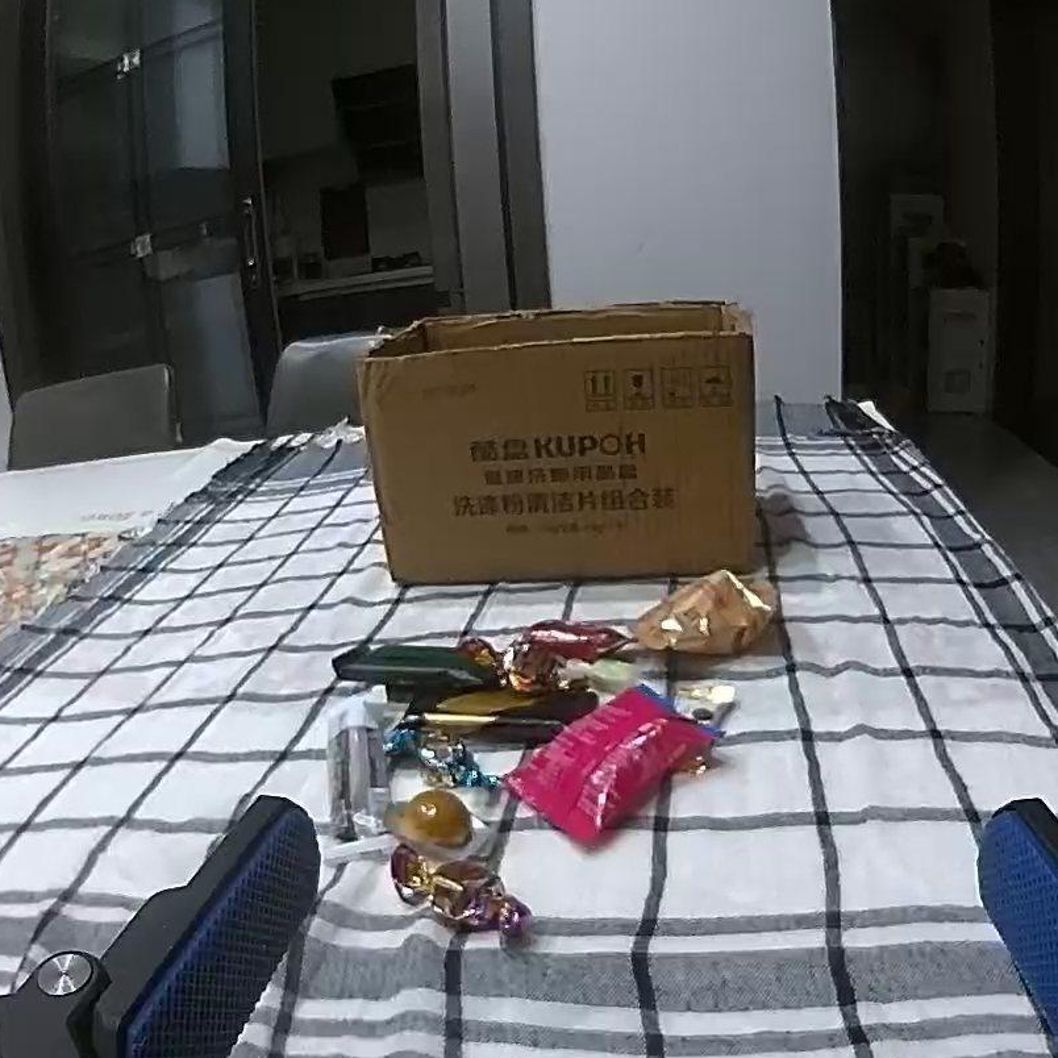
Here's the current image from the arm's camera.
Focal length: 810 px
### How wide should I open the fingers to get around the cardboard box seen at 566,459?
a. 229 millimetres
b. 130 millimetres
a

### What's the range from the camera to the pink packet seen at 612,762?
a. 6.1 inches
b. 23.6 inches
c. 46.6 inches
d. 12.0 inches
d

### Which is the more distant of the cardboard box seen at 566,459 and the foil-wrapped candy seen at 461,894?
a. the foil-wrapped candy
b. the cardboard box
b

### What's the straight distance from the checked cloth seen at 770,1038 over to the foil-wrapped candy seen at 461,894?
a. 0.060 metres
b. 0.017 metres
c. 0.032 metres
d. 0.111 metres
d

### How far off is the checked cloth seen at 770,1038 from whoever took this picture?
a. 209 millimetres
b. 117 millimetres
a

